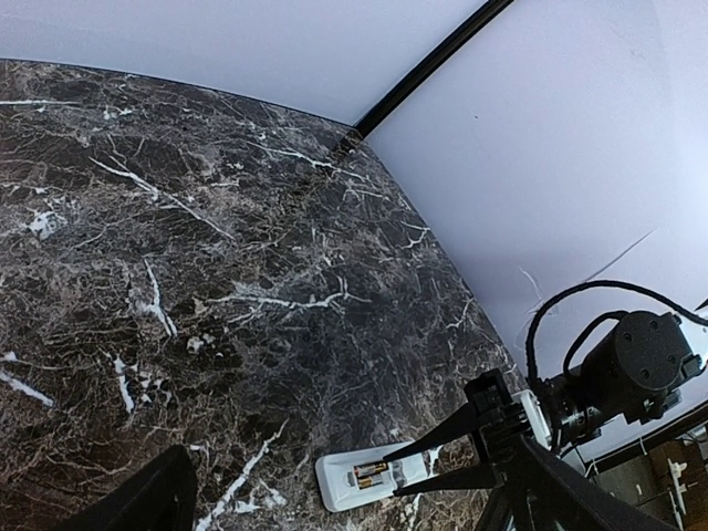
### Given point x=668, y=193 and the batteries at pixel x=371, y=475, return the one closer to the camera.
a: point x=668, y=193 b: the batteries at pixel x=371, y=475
b

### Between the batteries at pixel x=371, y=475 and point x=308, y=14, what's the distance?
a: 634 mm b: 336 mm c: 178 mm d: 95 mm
a

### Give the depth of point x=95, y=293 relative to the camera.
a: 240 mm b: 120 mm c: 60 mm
a

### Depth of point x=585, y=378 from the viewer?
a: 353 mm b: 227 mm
b

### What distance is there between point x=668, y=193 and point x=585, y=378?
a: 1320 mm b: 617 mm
b

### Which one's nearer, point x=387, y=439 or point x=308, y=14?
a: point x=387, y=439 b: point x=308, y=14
a

